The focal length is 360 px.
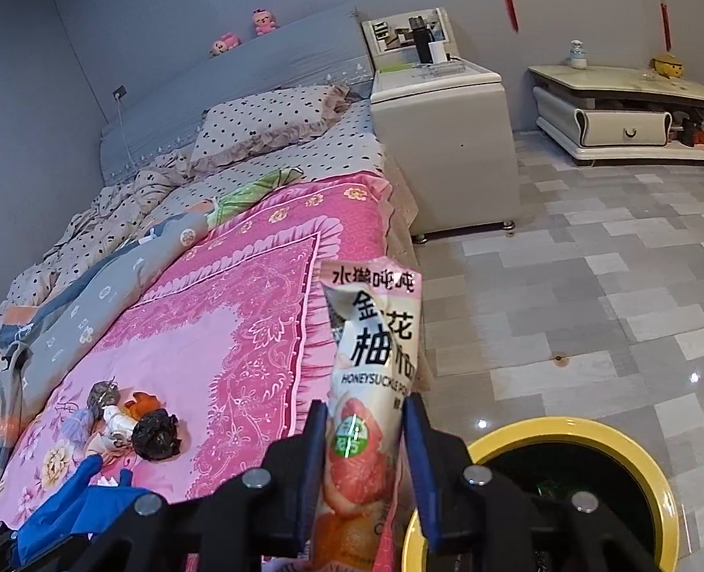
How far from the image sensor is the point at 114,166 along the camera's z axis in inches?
81.74

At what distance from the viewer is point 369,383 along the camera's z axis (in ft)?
0.361

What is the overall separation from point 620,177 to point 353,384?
1.934m

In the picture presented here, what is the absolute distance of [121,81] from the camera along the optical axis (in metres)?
1.971

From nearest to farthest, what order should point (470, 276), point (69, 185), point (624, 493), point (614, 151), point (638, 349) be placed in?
point (624, 493)
point (638, 349)
point (470, 276)
point (614, 151)
point (69, 185)

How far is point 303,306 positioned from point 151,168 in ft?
5.574

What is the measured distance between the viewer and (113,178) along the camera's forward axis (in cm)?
209.1

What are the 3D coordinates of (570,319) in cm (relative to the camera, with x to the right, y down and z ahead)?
(63.8, 8.5, 91.2)

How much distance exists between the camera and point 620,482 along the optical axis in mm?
252

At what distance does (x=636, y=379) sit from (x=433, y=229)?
898 millimetres

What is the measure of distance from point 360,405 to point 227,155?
1.728 meters

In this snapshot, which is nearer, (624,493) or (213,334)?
(624,493)

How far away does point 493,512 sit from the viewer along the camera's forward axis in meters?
0.060

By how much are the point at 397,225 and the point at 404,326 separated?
0.805 m

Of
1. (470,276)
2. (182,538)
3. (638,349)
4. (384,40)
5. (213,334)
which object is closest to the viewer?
(182,538)

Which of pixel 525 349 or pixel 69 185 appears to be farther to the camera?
pixel 69 185

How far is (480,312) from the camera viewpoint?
1041 mm

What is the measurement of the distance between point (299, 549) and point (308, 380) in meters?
0.339

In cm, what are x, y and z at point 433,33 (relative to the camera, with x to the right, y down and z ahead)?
(41.6, -135.9, 153.8)

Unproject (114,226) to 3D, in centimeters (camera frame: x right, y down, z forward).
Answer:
(-111.9, -30.9, 142.3)

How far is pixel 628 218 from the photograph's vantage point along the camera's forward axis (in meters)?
1.143

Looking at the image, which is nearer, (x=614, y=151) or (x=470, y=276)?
(x=470, y=276)

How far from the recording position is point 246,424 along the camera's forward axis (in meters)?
0.365
